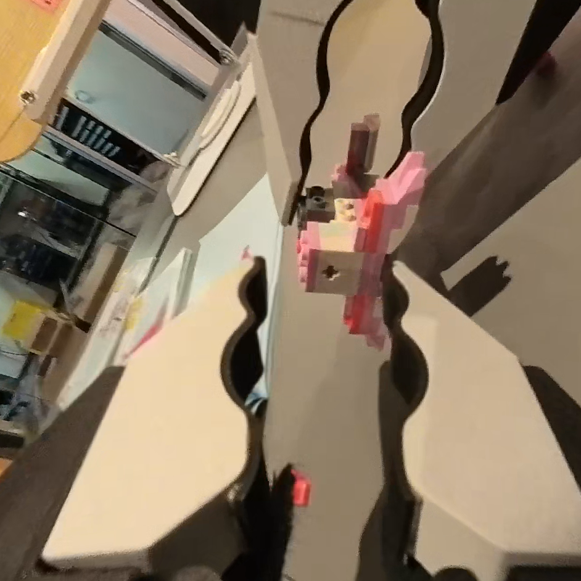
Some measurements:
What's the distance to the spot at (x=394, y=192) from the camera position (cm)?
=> 13.7cm
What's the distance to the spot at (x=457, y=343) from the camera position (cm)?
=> 9.8cm
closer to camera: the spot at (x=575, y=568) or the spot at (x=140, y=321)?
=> The spot at (x=575, y=568)
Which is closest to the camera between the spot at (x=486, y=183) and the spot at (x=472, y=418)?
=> The spot at (x=472, y=418)
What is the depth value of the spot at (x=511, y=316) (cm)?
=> 15.1cm
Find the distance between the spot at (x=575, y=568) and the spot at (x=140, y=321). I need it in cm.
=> 47.2cm
